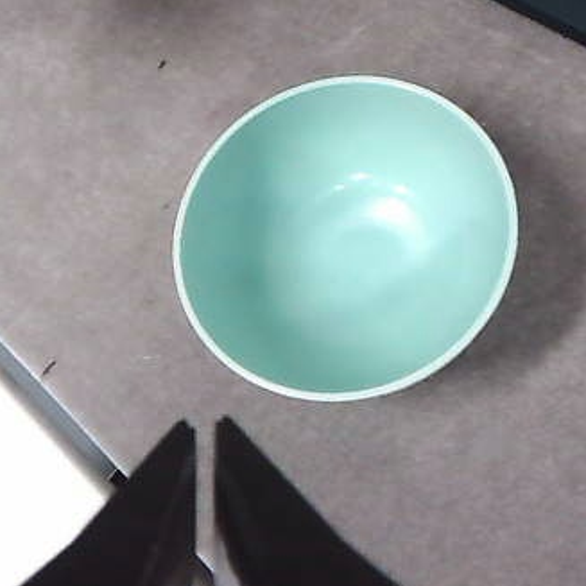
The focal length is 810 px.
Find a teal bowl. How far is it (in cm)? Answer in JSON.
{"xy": [348, 223], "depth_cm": 33.4}
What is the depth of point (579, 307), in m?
0.296
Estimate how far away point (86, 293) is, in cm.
37.3
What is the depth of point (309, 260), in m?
0.335
